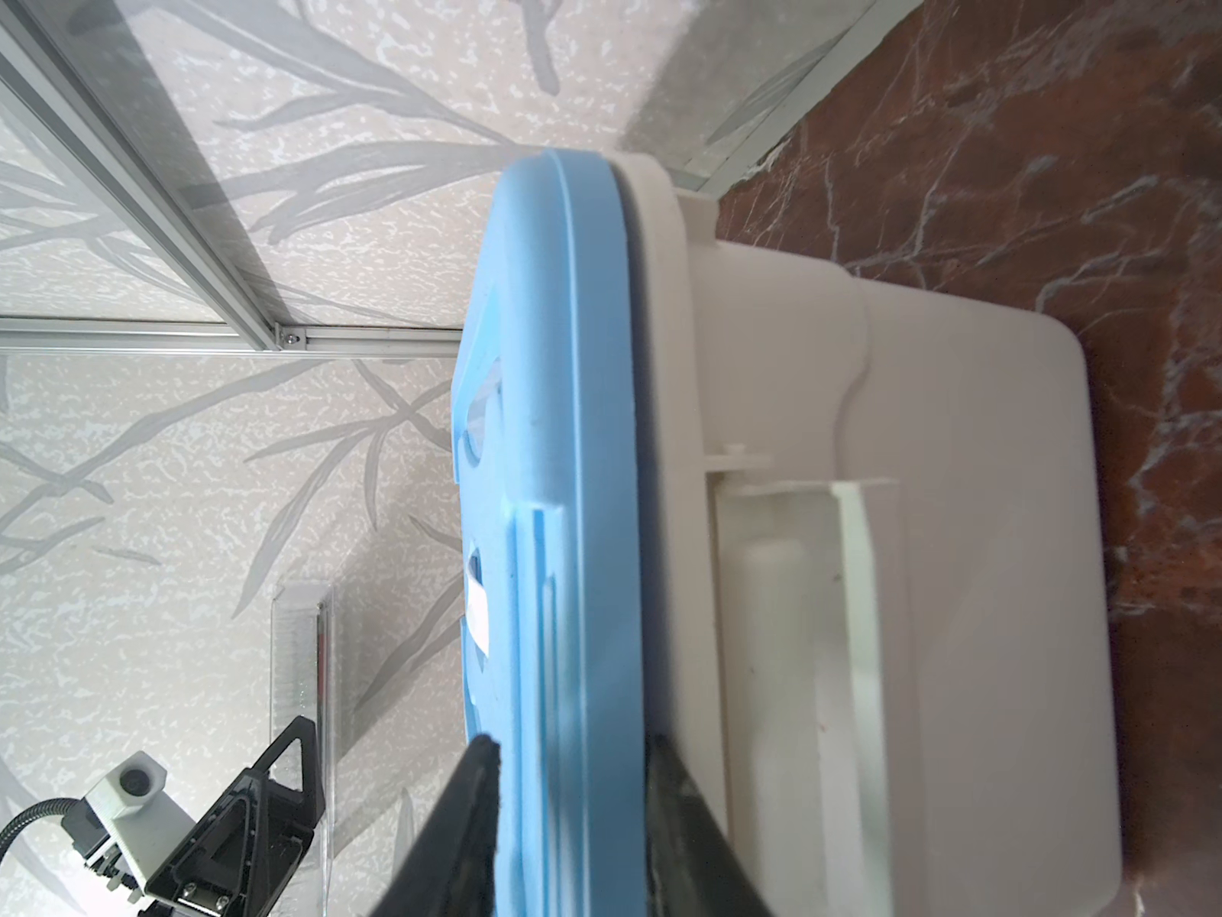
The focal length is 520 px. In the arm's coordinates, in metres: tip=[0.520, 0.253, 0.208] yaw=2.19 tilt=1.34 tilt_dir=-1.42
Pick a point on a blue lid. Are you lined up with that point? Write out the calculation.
Blue lid: pixel (544, 374)
Where the gripper would land if lowered vertically: (557, 757)
Error right in the image ≈ 0.002 m
Error up in the image ≈ 0.065 m
Image right, in the arm's axes = (cos(yaw), sin(yaw)) = (cos(2.19), sin(2.19)) = (-0.580, 0.814)
Image up, in the arm's axes = (-sin(yaw), cos(yaw)) = (-0.814, -0.580)
Move = error right * image right + error up * image up = 0.002 * (-0.580, 0.814) + 0.065 * (-0.814, -0.580) = (-0.054, -0.036) m
Target = tip + move = (0.520, 0.253) + (-0.054, -0.036) = (0.466, 0.217) m
Distance to move = sqrt((-0.054)^2 + (-0.036)^2) = 0.065 m
Lined up (within 0.02 m)? 0.065 >= 0.02, so no
